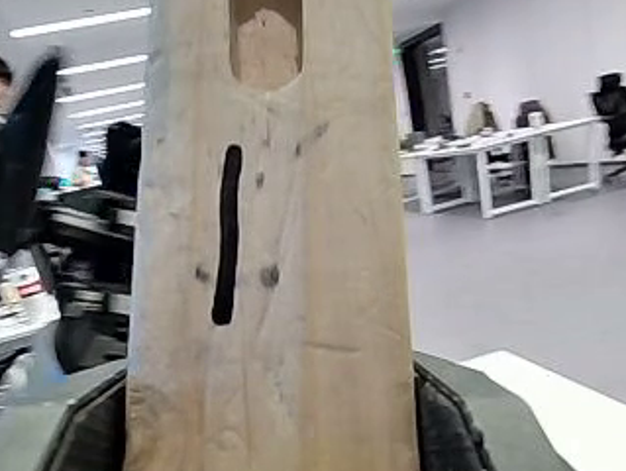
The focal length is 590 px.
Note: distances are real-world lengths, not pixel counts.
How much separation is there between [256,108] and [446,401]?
49mm

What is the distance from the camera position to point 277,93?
0.092 metres

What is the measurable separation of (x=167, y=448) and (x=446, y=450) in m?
0.035

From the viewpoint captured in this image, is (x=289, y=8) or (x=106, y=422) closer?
(x=106, y=422)

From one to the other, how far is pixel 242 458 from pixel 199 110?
50mm

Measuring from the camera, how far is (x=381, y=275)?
0.082m

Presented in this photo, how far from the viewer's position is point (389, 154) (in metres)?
0.089

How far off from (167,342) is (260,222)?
2.1 cm

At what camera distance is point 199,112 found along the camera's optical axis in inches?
3.52

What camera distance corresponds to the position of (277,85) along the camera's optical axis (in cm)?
9.9

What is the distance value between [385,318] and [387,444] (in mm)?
17

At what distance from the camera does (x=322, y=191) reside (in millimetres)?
86

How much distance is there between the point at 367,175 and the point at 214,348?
32mm

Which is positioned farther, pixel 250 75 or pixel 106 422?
pixel 250 75

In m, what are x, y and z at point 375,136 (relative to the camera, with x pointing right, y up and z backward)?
(0.009, 0.014, -0.090)

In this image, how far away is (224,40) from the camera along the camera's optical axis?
9.5 cm

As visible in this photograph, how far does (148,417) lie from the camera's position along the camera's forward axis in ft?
0.243

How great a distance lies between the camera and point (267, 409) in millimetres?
75

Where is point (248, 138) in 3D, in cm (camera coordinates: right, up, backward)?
(-0.9, 1.4, -8.9)

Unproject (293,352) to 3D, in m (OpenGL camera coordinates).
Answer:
(-0.002, -0.015, -0.078)
